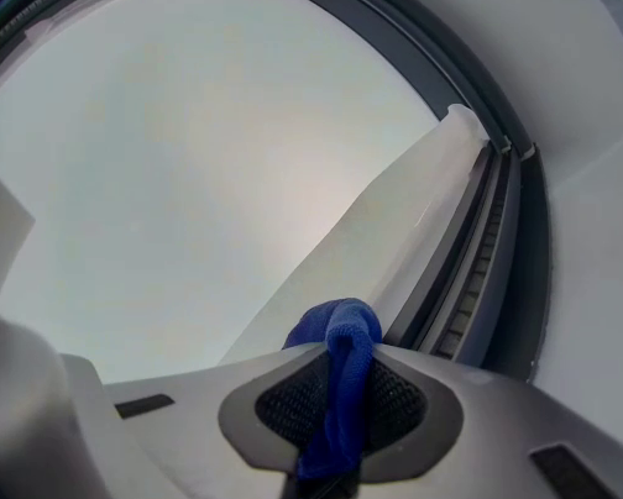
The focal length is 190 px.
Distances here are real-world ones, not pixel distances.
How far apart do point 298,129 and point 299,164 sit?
0.039m

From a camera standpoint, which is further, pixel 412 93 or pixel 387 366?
pixel 412 93

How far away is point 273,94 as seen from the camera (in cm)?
15.7

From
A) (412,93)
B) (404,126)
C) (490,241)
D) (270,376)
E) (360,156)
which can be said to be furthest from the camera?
(412,93)

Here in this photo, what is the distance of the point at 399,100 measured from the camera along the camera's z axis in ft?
0.677

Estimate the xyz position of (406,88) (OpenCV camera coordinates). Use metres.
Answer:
(0.139, -0.262, 0.219)

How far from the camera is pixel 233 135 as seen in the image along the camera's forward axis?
0.143 m

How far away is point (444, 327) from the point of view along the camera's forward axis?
89mm

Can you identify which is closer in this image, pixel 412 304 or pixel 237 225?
pixel 412 304

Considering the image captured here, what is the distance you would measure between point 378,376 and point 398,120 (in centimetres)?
27.1

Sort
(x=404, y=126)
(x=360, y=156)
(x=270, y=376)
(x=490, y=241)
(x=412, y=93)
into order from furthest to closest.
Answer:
(x=412, y=93) → (x=404, y=126) → (x=360, y=156) → (x=490, y=241) → (x=270, y=376)

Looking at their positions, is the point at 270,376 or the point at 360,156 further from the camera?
the point at 360,156

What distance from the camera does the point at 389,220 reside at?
0.496 feet

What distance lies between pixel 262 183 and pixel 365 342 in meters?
0.133

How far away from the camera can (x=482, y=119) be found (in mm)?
165

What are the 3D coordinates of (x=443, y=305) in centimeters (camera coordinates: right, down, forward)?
(8.6, 3.8, 10.1)

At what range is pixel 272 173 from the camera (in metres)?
0.148

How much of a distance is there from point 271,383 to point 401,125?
0.919 ft

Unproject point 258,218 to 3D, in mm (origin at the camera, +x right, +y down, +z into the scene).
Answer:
(-40, -24, 142)

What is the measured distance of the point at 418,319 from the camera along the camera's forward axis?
10.4 cm

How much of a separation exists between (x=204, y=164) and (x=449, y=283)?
8.14 inches

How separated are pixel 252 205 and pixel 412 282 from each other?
0.445 ft

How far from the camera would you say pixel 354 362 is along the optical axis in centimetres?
8.3
